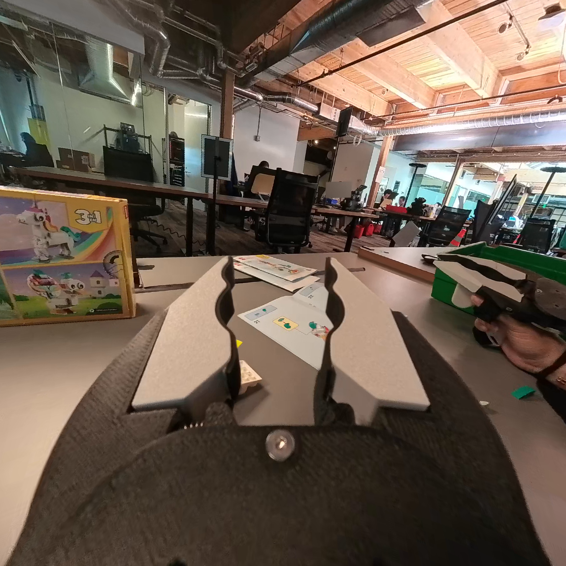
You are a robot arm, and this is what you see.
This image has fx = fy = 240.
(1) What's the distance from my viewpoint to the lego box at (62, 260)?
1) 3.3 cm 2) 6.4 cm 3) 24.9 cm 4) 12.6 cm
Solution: 3
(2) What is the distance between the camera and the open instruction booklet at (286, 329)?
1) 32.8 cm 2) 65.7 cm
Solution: 1
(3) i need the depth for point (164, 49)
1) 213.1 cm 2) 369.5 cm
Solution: 2
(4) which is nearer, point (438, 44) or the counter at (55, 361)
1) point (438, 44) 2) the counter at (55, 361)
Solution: 2
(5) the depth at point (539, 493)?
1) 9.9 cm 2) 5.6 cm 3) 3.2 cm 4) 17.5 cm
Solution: 4
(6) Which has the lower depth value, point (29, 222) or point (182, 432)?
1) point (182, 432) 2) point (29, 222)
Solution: 1
